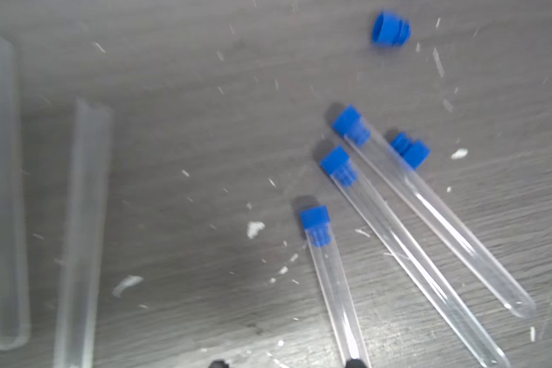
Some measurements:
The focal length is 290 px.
Q: How long is the blue stopper seen at [390, 33] in reality?
A) 4.3 centimetres
B) 1.1 centimetres
C) 8.5 centimetres
D) 2.2 centimetres
A: D
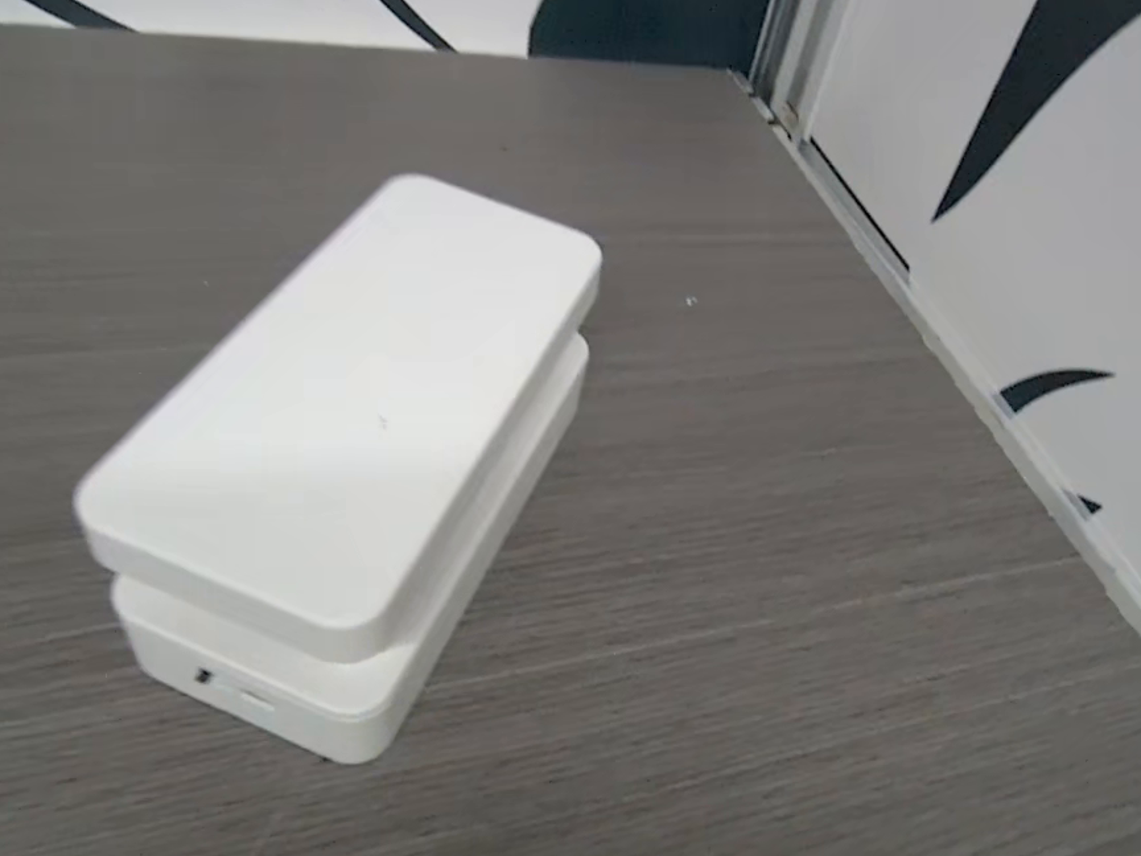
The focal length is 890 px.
Q: How long is the white box seen at [301, 510] in reality?
A) 14.6 centimetres
B) 7.2 centimetres
C) 10.3 centimetres
D) 20.8 centimetres
A: A
